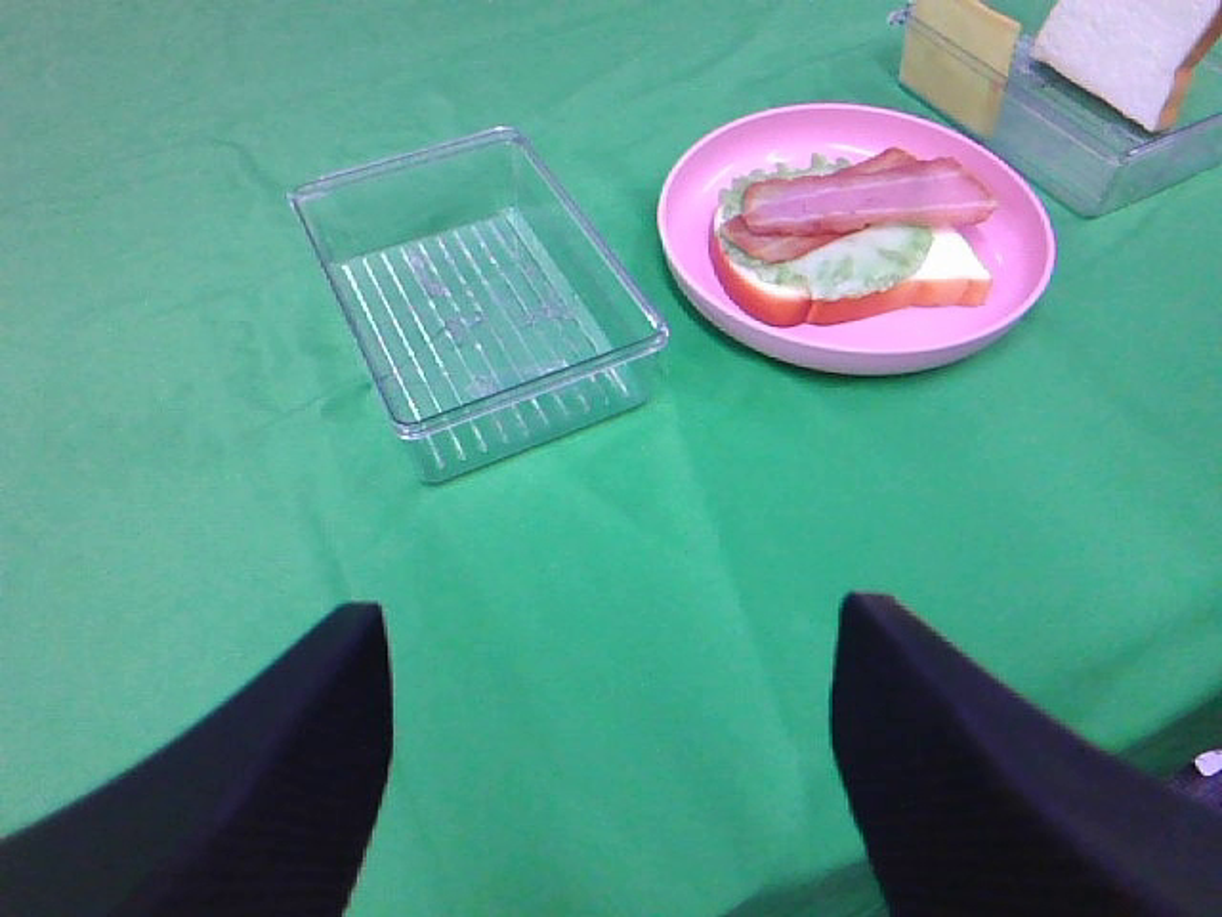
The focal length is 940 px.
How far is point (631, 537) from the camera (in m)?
0.42
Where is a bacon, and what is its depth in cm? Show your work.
Location: (927, 191)
Opposite edges: (742, 203), (988, 189)
Size in pixels = sqrt((988 - 742)**2 + (203 - 189)**2) = 246 px
Real size ~ 13.5 cm
Depth = focal length * real size / size in pixels = 940 * 13.5 / 246 = 51.6 cm
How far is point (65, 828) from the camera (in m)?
0.07
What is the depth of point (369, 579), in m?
0.41
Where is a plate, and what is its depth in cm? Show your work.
Location: (1016, 243)
Opposite edges: (661, 238), (1054, 238)
Size in pixels = 1054 - 661 = 393 px
Real size ~ 20.7 cm
Depth = focal length * real size / size in pixels = 940 * 20.7 / 393 = 49.5 cm
